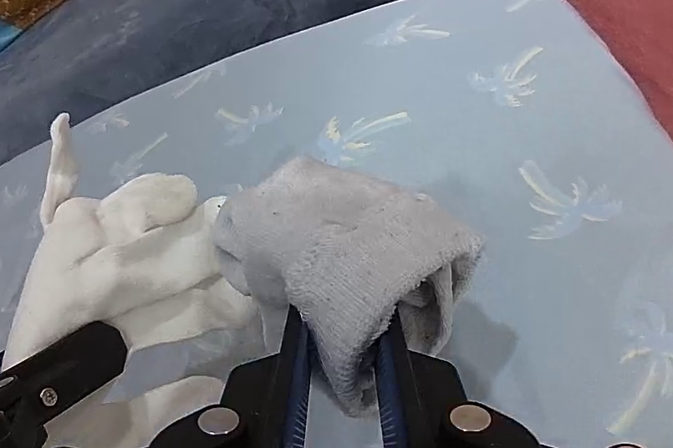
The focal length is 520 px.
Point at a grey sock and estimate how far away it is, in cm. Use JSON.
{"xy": [351, 248], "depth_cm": 11.2}
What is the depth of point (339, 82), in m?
0.323
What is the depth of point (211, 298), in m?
0.163
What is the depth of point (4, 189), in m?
0.422
